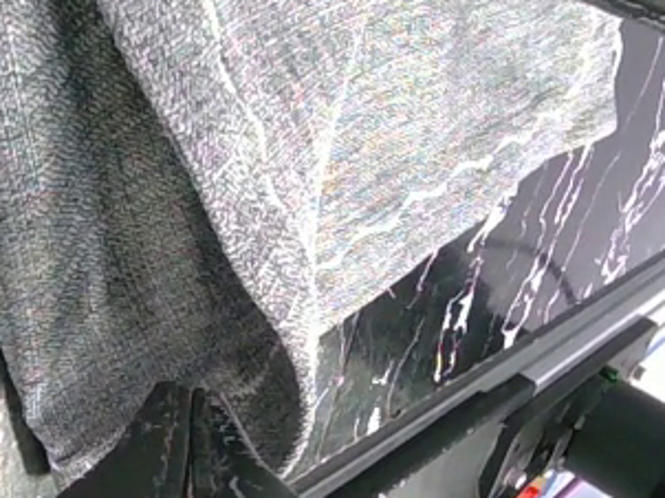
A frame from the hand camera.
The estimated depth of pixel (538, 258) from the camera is 38.0 centimeters.
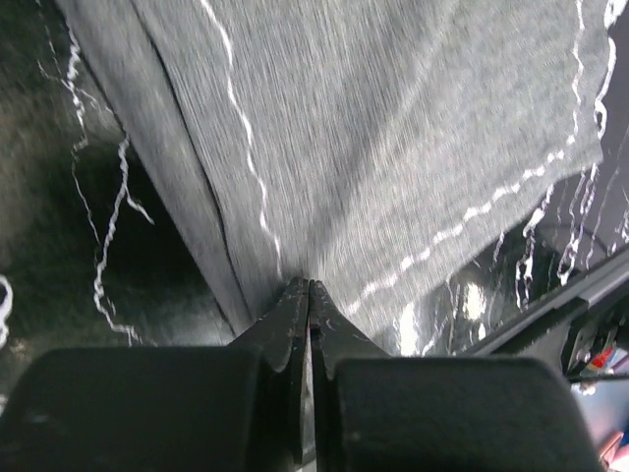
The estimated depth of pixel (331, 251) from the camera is 15.6 centimeters.
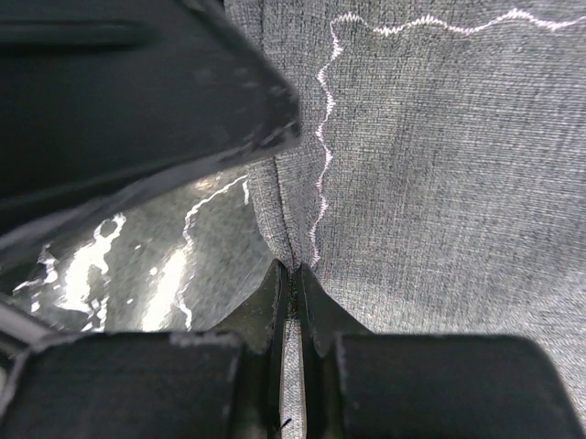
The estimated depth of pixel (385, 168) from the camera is 13.2 centimeters.
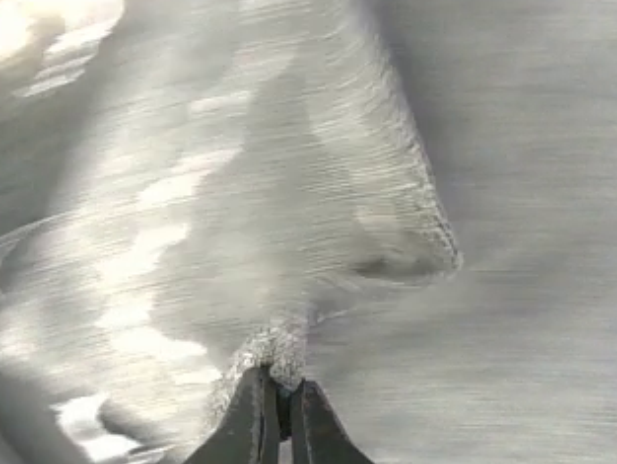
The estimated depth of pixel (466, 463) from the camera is 18.1 centimeters.
